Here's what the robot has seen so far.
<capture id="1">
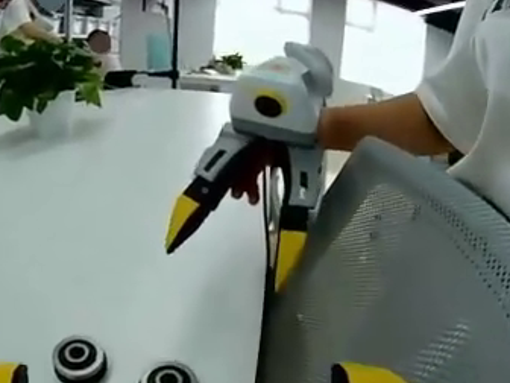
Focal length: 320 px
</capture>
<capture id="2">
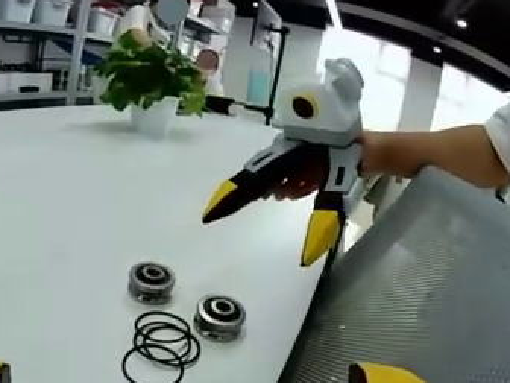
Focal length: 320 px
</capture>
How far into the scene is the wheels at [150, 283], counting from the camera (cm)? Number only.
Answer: 25.5
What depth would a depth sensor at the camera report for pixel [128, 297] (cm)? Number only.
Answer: 25.5
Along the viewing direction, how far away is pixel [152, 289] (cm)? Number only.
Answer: 25.0
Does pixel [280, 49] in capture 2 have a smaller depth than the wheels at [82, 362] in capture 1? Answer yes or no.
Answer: no
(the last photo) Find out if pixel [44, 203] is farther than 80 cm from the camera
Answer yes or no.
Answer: no
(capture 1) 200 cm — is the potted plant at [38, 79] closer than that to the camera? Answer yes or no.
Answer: yes
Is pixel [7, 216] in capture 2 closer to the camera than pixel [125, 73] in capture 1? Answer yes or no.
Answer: yes
